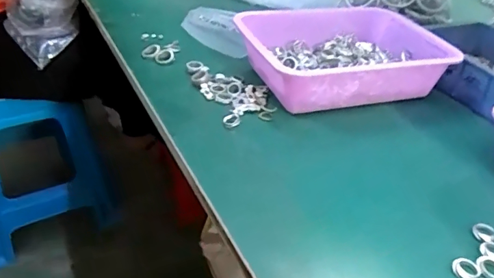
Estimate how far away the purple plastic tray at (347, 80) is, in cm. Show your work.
Endpoints: (250, 64), (462, 55)
True span ≈ 33.4 cm
Span in the image = √((462 − 250)² + (64 − 55)²) = 212 px
Focal length ≈ 450 px
Distance from the camera = focal length × true span / span in the image = 450 × 33.4 / 212 = 70.9 cm
